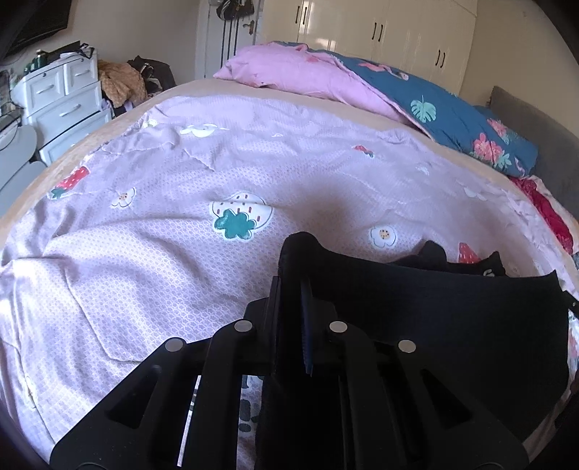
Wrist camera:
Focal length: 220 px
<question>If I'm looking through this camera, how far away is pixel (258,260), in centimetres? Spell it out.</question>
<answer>Eighteen centimetres.</answer>
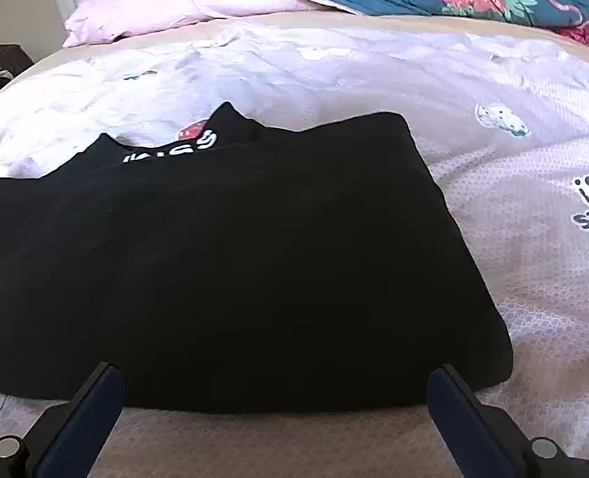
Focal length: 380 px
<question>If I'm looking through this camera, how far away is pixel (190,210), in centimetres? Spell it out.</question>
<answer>Twenty-four centimetres.</answer>
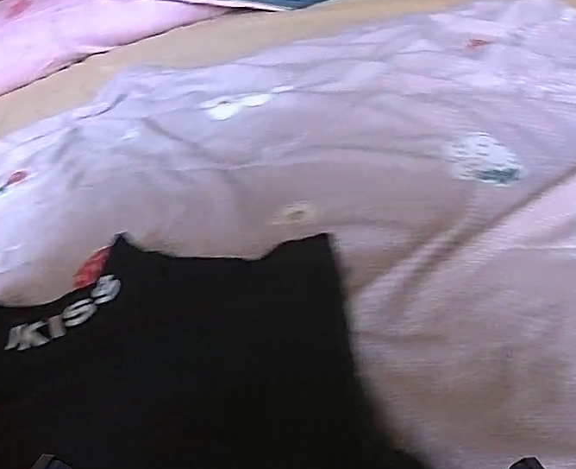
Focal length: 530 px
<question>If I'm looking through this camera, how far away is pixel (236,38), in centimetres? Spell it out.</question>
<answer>Eighty-three centimetres.</answer>
